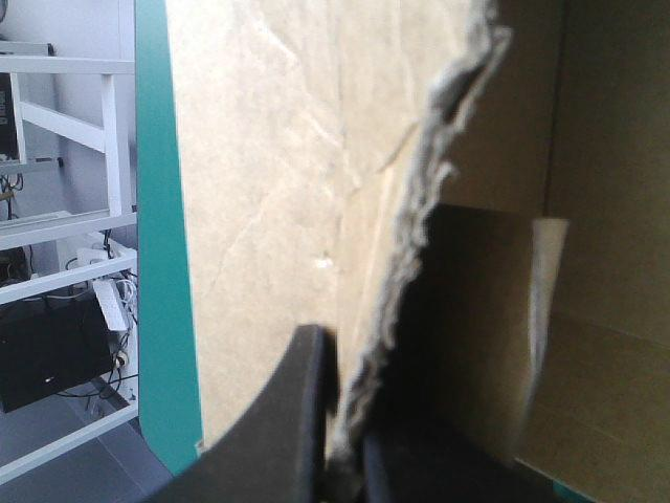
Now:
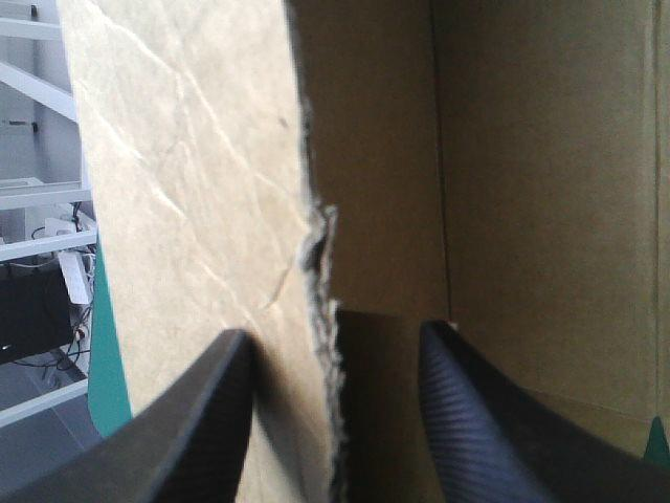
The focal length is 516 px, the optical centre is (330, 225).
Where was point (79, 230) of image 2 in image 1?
[111, 257]
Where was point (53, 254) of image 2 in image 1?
[88, 283]
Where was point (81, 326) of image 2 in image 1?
[120, 353]
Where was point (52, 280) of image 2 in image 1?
[89, 309]
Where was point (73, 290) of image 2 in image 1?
[110, 318]
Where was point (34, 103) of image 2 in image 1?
[58, 138]
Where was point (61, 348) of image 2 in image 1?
[102, 376]
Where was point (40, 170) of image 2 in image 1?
[68, 204]
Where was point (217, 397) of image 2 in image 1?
on the gripper
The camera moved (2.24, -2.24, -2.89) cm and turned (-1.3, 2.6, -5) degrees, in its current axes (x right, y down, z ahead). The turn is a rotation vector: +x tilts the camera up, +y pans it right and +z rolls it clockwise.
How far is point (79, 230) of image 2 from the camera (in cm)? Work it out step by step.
Same point in image 1: (111, 257)
Lens distortion: small
Corrected for the turn = (111, 257) rotated by (1.3, -2.6, 5) degrees = (82, 225)
Shift in y = 225 - 230 = -5 px, too small to triangulate
Estimated depth ≈ 254.4 cm
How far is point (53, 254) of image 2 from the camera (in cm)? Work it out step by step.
Same point in image 1: (88, 283)
Lens distortion: small
Corrected for the turn = (88, 283) rotated by (1.3, -2.6, 5) degrees = (56, 250)
Shift in y = 250 - 254 = -4 px, too small to triangulate
Estimated depth ≈ 256.3 cm
